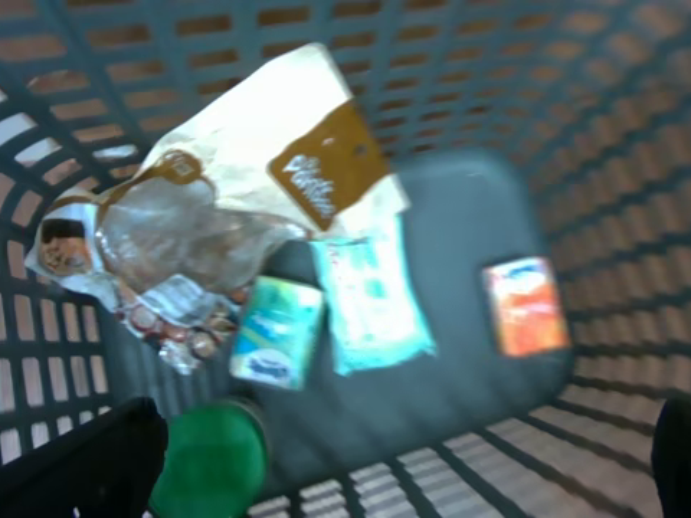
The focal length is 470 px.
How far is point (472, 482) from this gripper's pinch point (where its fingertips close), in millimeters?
204

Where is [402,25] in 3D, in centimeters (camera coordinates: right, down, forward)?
(3.0, -12.4, 24.5)

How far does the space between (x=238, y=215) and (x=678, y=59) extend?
0.278m

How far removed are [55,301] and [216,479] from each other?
5.89 inches

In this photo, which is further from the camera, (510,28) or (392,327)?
(392,327)

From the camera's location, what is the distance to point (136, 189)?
0.977 feet

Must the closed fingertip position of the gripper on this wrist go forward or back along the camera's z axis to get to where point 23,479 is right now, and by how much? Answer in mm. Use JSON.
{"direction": "back", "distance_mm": 30}

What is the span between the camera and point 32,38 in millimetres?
206

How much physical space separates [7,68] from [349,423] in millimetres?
295

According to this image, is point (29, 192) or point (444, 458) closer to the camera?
point (29, 192)

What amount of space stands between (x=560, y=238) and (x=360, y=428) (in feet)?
0.745

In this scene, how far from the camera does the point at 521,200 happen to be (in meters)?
0.417

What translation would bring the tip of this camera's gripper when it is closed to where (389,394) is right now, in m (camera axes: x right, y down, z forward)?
(0.027, 0.074, 0.275)

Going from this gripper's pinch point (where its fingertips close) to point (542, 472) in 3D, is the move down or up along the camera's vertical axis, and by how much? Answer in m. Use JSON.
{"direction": "down", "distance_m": 0.086}

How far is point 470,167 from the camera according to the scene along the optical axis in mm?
420

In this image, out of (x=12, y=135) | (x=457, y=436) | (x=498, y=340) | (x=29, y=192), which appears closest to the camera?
(x=12, y=135)

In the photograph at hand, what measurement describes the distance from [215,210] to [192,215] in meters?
0.014

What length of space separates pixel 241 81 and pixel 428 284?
0.221 m

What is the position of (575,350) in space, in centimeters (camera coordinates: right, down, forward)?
(19.7, 7.8, 38.2)

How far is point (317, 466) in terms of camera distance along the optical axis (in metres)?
0.351

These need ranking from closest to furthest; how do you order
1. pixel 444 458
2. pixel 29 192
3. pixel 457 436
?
pixel 29 192 < pixel 444 458 < pixel 457 436

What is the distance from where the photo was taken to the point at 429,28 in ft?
0.827

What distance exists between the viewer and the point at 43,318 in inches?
11.49

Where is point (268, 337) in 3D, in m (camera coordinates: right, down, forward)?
(-0.054, 0.056, 0.343)

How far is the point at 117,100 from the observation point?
25.2 centimetres

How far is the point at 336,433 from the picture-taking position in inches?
14.12
